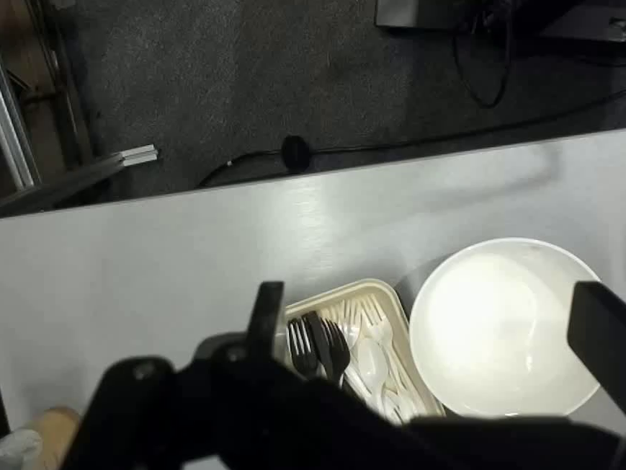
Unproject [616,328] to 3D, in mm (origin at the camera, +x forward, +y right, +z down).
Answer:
(132, 76, 24)

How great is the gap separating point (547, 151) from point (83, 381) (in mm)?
587

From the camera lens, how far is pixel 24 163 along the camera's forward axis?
0.914 meters

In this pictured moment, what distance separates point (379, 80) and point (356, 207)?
2.683 ft

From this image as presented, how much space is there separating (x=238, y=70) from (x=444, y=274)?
996 millimetres

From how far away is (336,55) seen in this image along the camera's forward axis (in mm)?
1290

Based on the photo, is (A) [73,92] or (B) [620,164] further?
(A) [73,92]

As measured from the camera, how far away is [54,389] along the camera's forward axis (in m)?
0.659

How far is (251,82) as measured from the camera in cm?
133.9

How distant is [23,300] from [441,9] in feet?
3.315

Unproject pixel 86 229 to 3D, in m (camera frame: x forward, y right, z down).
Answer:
(0.613, -0.261, -0.006)

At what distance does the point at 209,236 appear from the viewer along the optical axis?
23.13 inches

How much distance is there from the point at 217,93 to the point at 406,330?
3.339ft

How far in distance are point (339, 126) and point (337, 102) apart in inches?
2.29

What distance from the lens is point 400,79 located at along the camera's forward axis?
4.182 feet

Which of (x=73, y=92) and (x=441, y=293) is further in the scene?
(x=73, y=92)

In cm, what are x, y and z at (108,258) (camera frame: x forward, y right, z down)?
(61.4, -23.6, 2.7)

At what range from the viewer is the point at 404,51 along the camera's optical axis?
126.1 centimetres

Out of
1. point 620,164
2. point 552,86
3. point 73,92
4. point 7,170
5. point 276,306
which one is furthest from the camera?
point 73,92

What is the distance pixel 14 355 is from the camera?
0.660 meters

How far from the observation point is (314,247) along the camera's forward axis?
568mm

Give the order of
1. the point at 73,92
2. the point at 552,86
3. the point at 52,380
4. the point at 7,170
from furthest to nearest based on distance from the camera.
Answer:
the point at 73,92 → the point at 552,86 → the point at 7,170 → the point at 52,380

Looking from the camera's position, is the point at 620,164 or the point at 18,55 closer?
the point at 620,164
